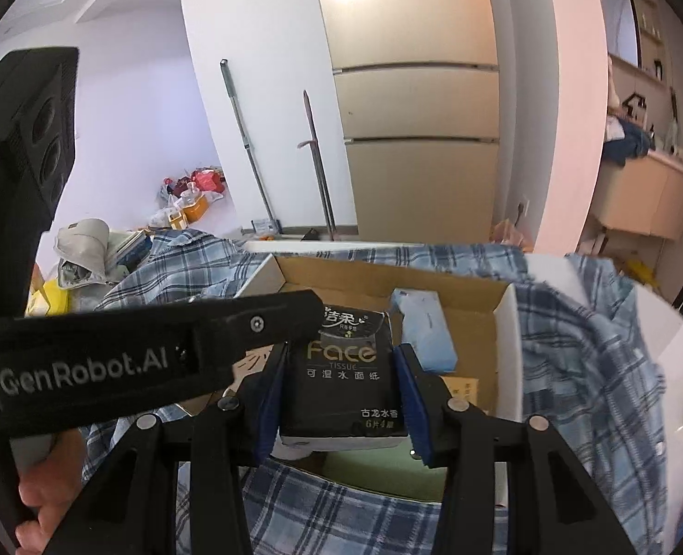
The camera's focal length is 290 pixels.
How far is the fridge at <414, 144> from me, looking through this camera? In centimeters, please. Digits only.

82

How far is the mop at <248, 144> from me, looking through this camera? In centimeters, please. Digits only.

145

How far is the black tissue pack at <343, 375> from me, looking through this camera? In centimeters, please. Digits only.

10

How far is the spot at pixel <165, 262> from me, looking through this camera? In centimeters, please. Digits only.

34

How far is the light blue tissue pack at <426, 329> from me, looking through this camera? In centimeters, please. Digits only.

21

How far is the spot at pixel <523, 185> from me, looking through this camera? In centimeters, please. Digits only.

109

